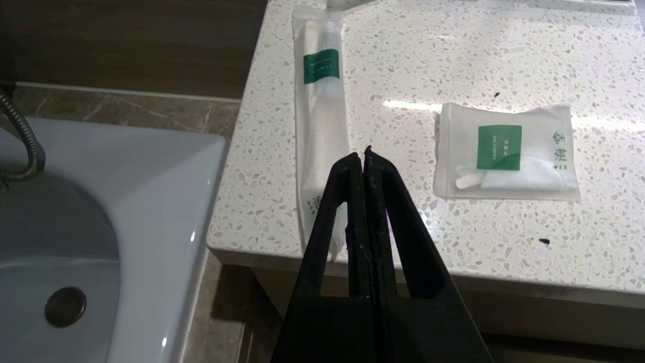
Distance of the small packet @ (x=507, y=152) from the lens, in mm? 263 millimeters
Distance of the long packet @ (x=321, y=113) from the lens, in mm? 292 millimeters
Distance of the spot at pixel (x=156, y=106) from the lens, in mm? 635 millimeters
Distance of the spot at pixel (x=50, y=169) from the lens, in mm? 562 millimeters
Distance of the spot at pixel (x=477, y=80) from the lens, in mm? 318 millimeters
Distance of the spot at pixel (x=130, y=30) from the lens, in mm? 531 millimeters
